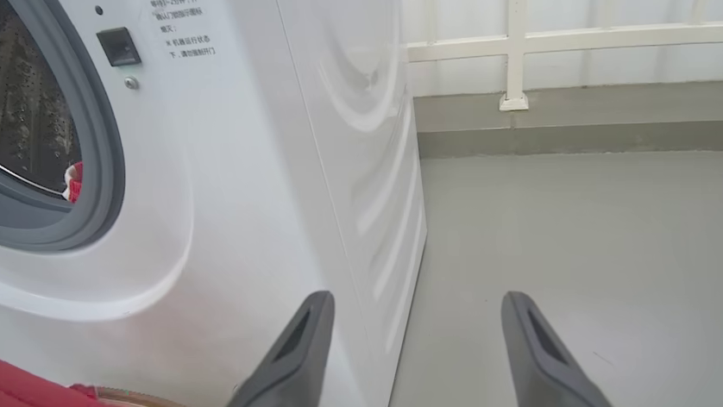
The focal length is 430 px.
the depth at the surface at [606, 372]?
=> 526 mm
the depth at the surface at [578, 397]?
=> 69 mm
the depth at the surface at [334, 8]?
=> 393 mm
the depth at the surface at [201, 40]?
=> 266 mm
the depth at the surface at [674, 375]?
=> 501 mm
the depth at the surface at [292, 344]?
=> 90 mm
